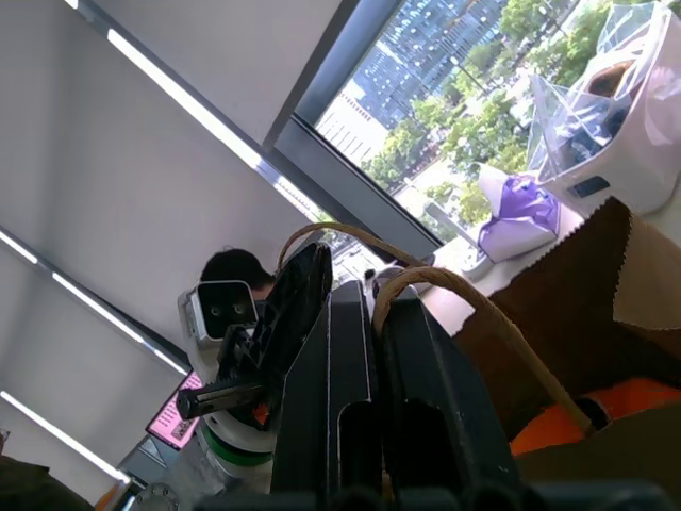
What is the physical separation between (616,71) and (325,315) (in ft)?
1.841

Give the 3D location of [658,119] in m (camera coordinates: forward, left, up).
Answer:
(0.429, -0.334, 0.140)

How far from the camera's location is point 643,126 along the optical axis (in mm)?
421

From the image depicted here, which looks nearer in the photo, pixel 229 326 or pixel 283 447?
pixel 283 447

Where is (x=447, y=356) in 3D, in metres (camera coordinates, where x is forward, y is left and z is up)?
(0.070, -0.019, -0.017)

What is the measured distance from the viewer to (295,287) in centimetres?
19.2

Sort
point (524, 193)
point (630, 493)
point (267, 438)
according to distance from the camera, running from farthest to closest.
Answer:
point (524, 193), point (267, 438), point (630, 493)

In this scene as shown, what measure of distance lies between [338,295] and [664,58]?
555mm

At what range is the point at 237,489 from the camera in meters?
0.251

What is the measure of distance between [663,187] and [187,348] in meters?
0.476

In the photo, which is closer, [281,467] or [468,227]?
[281,467]

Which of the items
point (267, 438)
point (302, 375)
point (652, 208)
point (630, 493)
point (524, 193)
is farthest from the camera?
point (524, 193)

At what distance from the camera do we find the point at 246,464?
0.806 ft

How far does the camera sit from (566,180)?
0.457 meters

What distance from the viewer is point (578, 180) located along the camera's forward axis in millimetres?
449

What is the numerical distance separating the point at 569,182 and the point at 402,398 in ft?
1.564

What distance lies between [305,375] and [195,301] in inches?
8.19

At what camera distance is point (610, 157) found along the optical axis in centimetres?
42.0

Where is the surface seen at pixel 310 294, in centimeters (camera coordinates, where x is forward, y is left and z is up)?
(18.8, 1.1, -1.8)

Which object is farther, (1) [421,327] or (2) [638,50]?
(2) [638,50]

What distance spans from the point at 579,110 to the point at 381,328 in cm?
51.9

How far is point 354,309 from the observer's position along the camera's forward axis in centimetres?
8.0

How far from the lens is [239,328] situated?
0.789 ft
